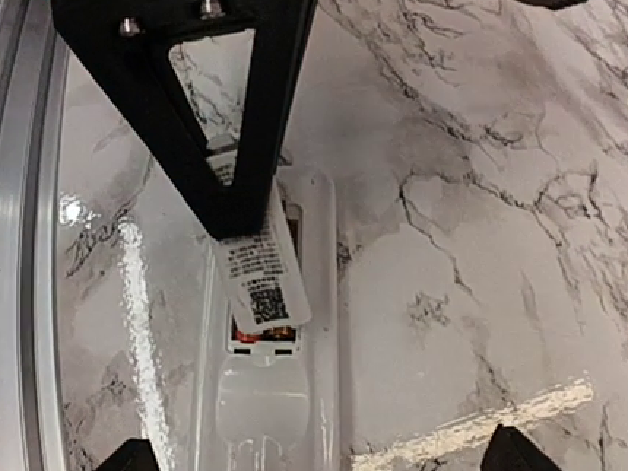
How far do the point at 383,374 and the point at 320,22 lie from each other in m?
0.191

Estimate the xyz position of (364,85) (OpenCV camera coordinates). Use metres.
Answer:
(0.025, -0.074, 0.240)

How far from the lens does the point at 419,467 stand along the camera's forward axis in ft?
0.527

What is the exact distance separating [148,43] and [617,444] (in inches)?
8.23

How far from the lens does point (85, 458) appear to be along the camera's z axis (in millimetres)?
162

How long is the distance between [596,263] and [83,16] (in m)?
0.208

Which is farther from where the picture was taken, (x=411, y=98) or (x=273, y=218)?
(x=411, y=98)

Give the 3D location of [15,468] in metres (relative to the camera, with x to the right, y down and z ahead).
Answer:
(-0.116, 0.093, 0.159)

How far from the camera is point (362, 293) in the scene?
0.191 metres

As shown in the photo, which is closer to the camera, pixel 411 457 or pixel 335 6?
pixel 411 457

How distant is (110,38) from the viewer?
0.108 metres

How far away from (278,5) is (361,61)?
0.149 meters

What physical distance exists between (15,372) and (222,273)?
109mm

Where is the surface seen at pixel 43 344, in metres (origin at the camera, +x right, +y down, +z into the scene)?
(-0.110, 0.046, 0.182)

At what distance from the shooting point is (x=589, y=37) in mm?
260

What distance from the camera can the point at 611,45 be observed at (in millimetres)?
257

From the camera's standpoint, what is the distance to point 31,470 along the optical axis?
159 millimetres

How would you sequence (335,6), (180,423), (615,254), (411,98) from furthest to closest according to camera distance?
(335,6), (411,98), (615,254), (180,423)

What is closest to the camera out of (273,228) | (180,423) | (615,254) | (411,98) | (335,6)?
(273,228)

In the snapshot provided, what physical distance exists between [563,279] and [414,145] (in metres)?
0.089

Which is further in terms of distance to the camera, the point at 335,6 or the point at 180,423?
the point at 335,6

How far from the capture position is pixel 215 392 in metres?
0.155

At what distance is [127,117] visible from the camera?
12.1 cm
